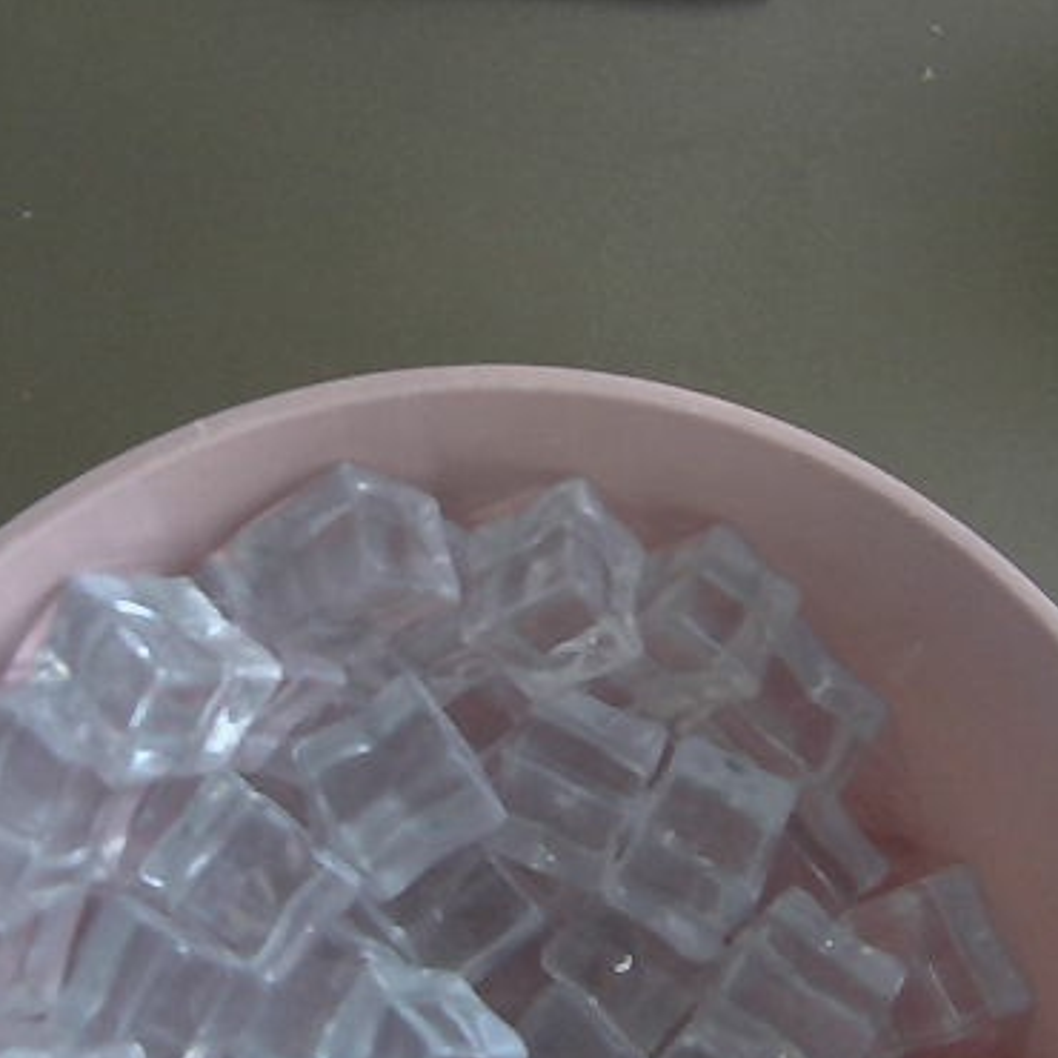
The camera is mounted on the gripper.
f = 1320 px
What would you say the width of the ice located at (401, 799) is?
=> 2.6 centimetres
